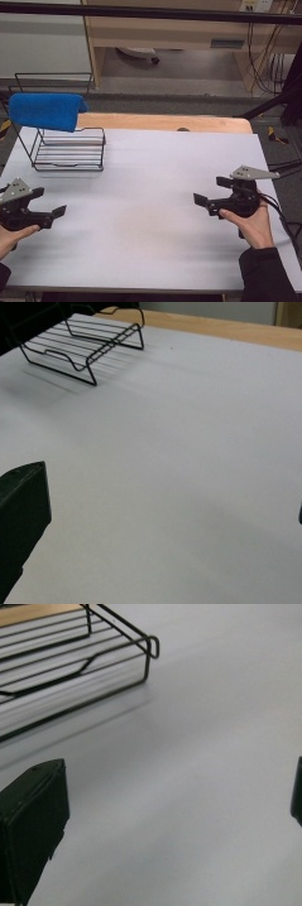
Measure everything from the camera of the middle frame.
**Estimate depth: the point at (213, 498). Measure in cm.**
22.9 centimetres

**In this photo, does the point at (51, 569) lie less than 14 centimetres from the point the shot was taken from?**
no

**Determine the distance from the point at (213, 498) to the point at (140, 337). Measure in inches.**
12.1 inches

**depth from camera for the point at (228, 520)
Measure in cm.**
21.4 centimetres

